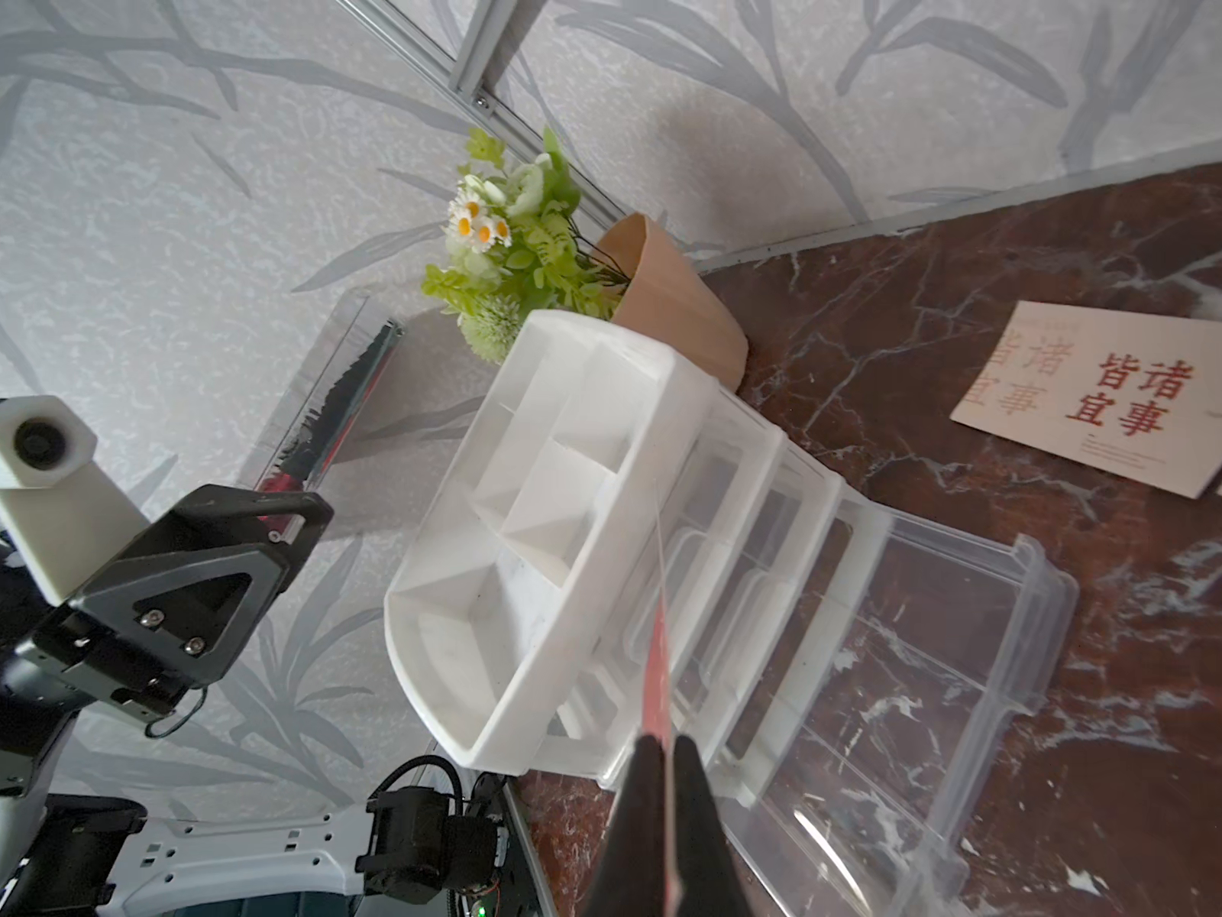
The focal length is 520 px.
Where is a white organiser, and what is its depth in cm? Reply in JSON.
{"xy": [832, 600], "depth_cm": 39.9}
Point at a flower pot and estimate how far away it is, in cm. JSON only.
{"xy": [670, 307], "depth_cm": 51.8}
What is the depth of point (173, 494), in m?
0.646
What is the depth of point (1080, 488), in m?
0.310
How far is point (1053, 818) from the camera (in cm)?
26.3
